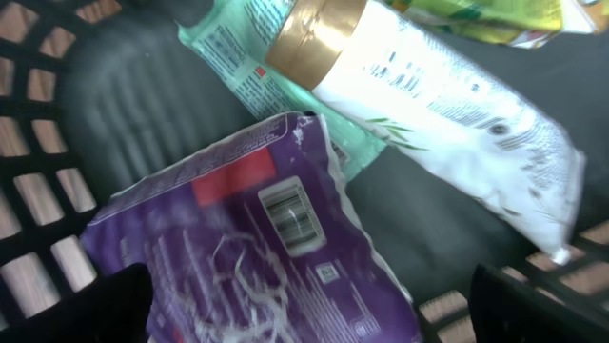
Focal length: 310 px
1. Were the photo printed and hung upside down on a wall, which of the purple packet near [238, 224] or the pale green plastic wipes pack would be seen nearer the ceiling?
the purple packet
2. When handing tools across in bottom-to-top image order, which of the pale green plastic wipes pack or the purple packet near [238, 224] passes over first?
the purple packet
